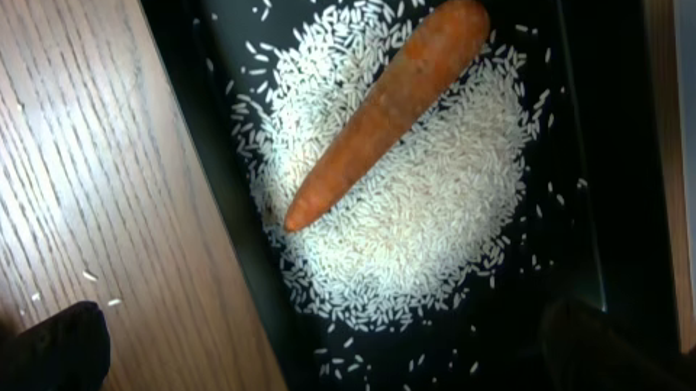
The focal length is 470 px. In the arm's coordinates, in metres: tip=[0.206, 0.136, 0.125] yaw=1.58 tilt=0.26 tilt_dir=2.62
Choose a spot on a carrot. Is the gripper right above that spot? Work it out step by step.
Carrot: pixel (440, 49)
Going straight down, the gripper lands at: (283, 165)
Offset right in the image ≈ 0.064 m
Offset up in the image ≈ 0.054 m
Image right, in the arm's axes = (cos(yaw), sin(yaw)) = (cos(1.58), sin(1.58)) = (-0.009, 1.000)
Image up, in the arm's axes = (-sin(yaw), cos(yaw)) = (-1.000, -0.009)
Move = offset right × image right + offset up × image up = 0.064 × (-0.009, 1.000) + 0.054 × (-1.000, -0.009) = (-0.055, 0.064) m
Goal = tip + move = (0.206, 0.136) + (-0.055, 0.064) = (0.151, 0.200) m
Length of the move = √((-0.055)² + 0.064²) = 0.084 m
Lined up (within 0.02 m)? 0.084 ≥ 0.02, so no
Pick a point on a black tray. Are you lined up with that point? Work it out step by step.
Black tray: pixel (601, 235)
Going straight down, the gripper lands at: (283, 165)
Offset right in the image ≈ 0.171 m
Offset up in the image ≈ -0.043 m
Image right, in the arm's axes = (cos(yaw), sin(yaw)) = (cos(1.58), sin(1.58)) = (-0.009, 1.000)
Image up, in the arm's axes = (-sin(yaw), cos(yaw)) = (-1.000, -0.009)
Move = offset right × image right + offset up × image up = 0.171 × (-0.009, 1.000) + (-0.043) × (-1.000, -0.009) = (0.041, 0.171) m
Goal = tip + move = (0.206, 0.136) + (0.041, 0.171) = (0.247, 0.307) m
Length of the move = √(0.041² + 0.171²) = 0.176 m
Lined up (within 0.02 m)? 0.176 ≥ 0.02, so no
